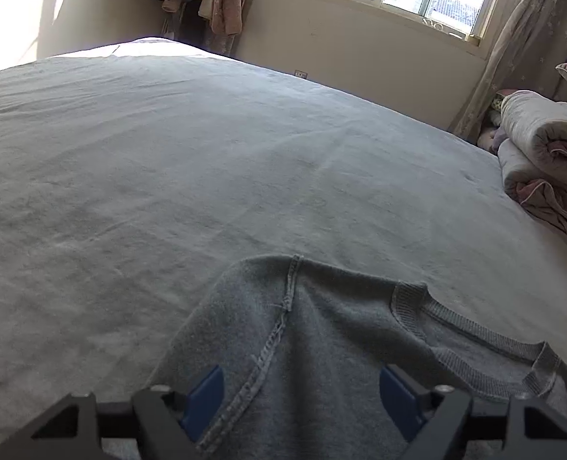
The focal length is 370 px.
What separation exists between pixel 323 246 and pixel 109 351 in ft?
0.719

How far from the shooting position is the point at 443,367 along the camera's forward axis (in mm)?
235

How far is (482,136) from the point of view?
175.0 centimetres

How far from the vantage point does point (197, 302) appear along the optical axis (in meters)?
0.251

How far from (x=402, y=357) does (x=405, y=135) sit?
77.1 cm

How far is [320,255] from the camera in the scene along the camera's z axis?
0.338 meters

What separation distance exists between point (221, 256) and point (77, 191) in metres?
0.175

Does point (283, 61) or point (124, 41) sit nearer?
point (124, 41)

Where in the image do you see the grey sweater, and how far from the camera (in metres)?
(315,356), 0.225 metres

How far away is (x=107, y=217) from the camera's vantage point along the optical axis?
12.09 inches

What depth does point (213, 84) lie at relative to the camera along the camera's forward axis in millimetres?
852

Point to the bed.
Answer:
(108, 174)

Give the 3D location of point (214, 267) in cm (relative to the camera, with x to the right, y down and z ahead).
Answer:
(-5.5, 2.9, 28.8)

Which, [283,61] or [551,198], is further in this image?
[283,61]

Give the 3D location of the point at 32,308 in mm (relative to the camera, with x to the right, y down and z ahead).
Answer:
(-171, 46, 203)

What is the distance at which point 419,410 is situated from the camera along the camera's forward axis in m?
0.093

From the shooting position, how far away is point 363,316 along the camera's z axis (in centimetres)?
26.7

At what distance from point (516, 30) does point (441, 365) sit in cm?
211.7

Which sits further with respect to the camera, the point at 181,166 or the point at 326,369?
the point at 181,166
